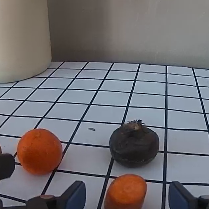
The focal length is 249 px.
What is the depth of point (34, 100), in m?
0.325
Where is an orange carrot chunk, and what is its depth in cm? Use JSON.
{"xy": [126, 196], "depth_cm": 16.0}
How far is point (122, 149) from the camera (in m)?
0.210
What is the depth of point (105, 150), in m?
0.238
